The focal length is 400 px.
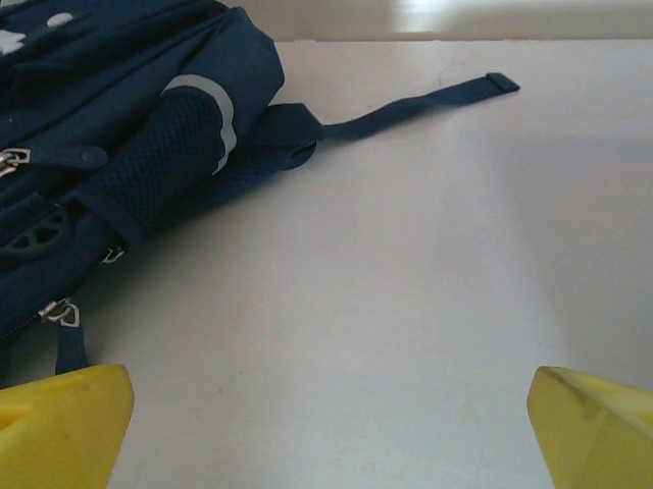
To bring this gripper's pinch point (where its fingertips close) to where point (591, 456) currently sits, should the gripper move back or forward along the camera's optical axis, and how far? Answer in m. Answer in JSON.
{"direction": "back", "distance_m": 0.020}

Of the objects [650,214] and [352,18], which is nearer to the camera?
[650,214]

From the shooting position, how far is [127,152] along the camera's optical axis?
0.180 meters

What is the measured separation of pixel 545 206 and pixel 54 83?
0.878ft

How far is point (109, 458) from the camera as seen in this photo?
0.286 ft

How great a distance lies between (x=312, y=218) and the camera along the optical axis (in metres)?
0.235

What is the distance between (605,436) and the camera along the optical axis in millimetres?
70

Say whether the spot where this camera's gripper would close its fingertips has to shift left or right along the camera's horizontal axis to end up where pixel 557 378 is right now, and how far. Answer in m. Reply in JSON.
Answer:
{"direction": "right", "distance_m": 0.048}

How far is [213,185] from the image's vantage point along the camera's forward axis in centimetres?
23.9

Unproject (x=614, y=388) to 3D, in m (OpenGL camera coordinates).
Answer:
(0.058, -0.029, -0.079)

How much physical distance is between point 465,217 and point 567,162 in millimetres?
85

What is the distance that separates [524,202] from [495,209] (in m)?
0.019

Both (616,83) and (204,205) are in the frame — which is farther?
(616,83)

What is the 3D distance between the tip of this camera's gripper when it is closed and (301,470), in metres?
0.075

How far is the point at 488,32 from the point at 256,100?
296 mm

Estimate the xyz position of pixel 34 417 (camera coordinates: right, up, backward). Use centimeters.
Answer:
(-4.9, -2.9, -6.8)

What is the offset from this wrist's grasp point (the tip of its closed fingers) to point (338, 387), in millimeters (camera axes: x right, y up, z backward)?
(4, -26, -74)

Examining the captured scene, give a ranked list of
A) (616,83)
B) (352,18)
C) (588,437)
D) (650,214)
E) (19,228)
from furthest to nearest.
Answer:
(352,18), (616,83), (650,214), (19,228), (588,437)

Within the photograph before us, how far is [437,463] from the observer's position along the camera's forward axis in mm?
146

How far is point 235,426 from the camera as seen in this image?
16.1 cm

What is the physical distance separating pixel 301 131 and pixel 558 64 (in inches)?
9.46

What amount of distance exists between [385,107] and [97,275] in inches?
8.86

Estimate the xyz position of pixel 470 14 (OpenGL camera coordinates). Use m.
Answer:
(0.144, 0.227, -0.391)

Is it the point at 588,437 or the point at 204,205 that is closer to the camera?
the point at 588,437

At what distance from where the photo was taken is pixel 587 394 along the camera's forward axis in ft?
0.247

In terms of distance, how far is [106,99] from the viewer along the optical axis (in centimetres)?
20.1

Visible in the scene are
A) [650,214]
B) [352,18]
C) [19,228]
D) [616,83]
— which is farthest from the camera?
[352,18]
